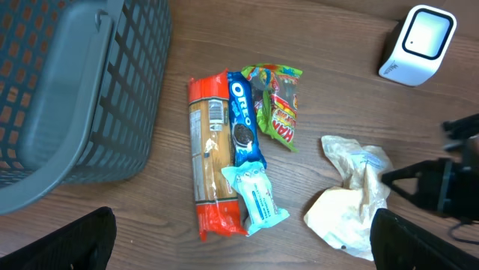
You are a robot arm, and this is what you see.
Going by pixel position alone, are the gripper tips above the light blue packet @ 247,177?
no

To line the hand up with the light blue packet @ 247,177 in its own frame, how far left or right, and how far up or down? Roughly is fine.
right by 1 centimetre, down by 17 centimetres

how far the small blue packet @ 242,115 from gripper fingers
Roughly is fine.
36 centimetres

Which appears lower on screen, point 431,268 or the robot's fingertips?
point 431,268

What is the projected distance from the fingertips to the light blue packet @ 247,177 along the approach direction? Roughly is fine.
26 centimetres

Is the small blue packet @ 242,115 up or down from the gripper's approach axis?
down

